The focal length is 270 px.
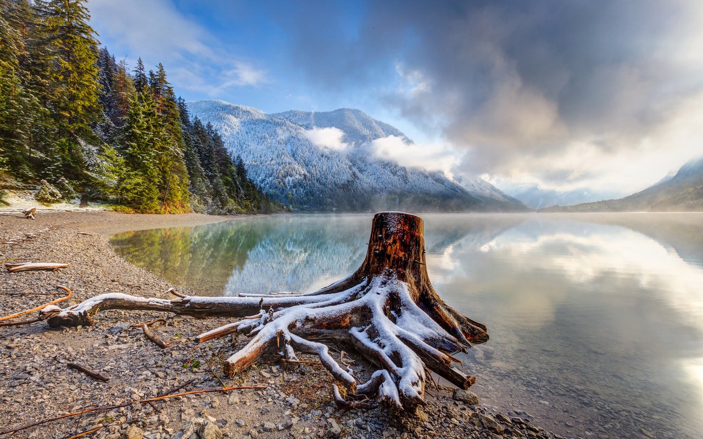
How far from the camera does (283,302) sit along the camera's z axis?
192 inches

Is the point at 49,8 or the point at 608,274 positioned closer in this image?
the point at 608,274

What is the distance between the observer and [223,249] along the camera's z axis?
61.6 ft

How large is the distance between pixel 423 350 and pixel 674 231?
62096 mm

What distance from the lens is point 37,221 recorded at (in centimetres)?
1719

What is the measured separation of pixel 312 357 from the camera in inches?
171

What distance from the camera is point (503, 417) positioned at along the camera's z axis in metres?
3.63

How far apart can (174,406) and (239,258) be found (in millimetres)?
14078

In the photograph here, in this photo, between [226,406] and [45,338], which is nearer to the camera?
[226,406]

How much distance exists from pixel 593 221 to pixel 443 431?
99.4 metres

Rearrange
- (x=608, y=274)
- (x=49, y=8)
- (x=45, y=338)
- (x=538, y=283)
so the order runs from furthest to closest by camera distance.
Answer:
(x=49, y=8)
(x=608, y=274)
(x=538, y=283)
(x=45, y=338)

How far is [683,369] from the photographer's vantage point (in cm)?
565

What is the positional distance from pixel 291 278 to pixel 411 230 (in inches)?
348

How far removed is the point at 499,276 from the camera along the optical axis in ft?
45.4

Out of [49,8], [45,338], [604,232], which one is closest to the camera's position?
[45,338]

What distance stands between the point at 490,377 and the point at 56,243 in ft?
56.8

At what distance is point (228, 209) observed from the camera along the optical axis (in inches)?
2434

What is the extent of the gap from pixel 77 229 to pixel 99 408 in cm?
2182

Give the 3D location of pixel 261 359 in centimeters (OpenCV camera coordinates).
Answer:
(-133, 206, 398)

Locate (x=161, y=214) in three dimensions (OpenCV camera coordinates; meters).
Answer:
(-24.50, -0.60, 35.03)

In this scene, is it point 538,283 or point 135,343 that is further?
point 538,283

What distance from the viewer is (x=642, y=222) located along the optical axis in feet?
231

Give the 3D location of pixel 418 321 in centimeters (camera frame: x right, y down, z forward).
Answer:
(111, 167, 446)
